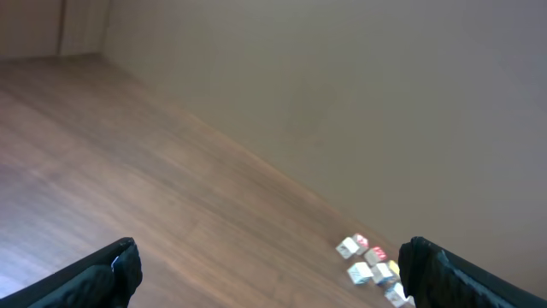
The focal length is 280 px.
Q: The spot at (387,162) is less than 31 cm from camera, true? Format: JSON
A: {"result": false}
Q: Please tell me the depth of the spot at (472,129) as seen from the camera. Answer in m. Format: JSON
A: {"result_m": 0.558}
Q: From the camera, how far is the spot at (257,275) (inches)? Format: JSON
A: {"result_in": 17.6}
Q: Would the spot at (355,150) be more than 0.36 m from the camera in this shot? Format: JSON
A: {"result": true}
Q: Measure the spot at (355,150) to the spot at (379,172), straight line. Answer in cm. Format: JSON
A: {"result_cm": 7.7}
